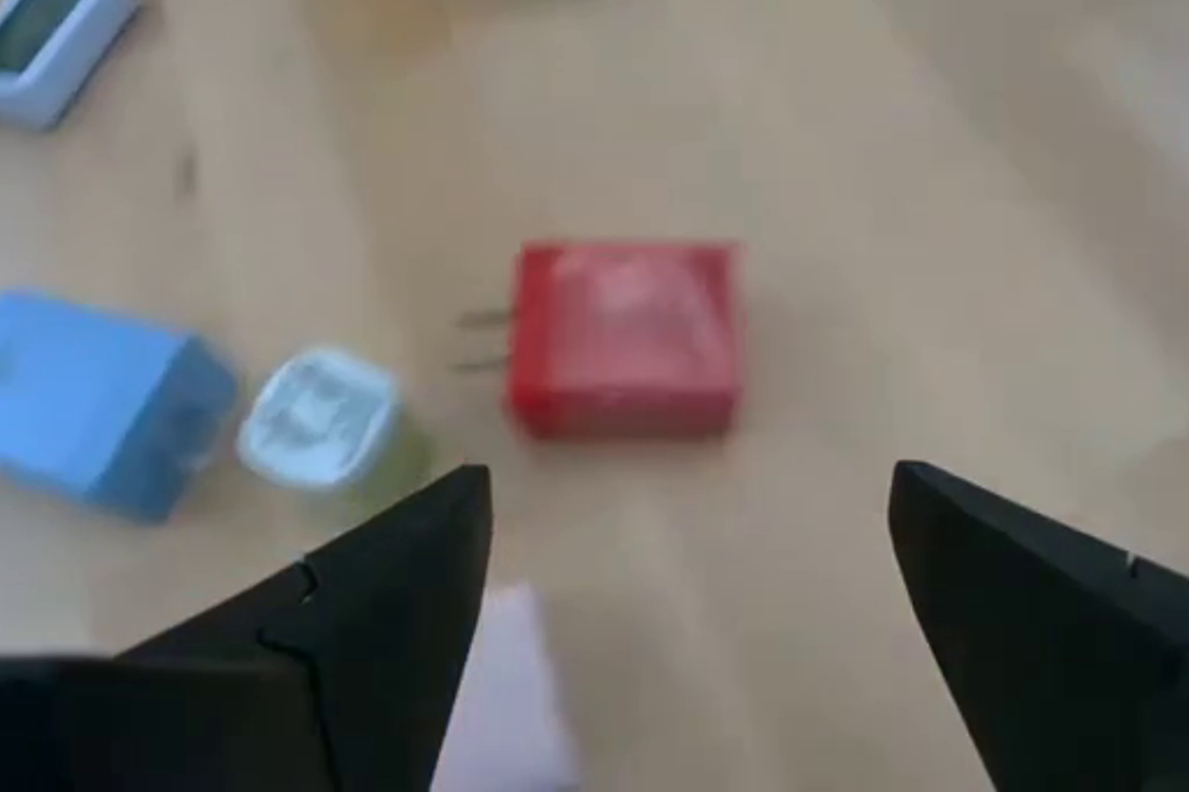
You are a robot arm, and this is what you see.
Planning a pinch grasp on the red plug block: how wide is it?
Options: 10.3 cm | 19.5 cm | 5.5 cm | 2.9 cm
5.5 cm
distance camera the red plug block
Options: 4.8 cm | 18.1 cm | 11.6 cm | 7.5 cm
18.1 cm
